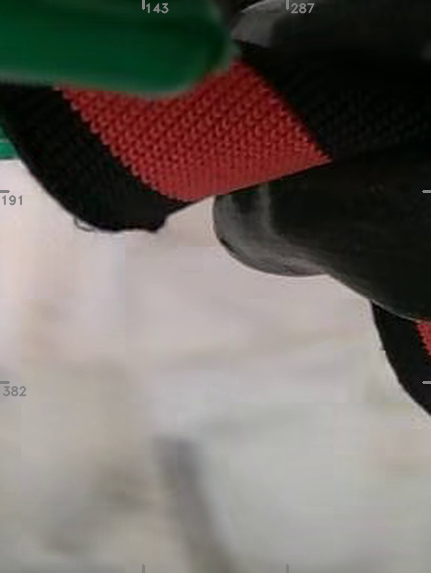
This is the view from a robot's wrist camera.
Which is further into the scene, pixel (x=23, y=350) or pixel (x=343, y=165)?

pixel (x=23, y=350)

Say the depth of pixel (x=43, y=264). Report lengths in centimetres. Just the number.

83.3

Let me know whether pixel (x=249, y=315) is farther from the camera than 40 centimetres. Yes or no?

yes

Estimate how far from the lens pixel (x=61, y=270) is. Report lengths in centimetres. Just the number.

83.3

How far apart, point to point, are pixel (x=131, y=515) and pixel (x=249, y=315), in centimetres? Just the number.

34.3

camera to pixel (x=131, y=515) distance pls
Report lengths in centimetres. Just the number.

95.0

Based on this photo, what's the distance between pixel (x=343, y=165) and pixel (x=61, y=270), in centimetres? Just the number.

80.1

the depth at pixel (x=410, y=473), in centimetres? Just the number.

87.3

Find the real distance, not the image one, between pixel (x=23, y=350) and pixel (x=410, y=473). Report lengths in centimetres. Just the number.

52.2

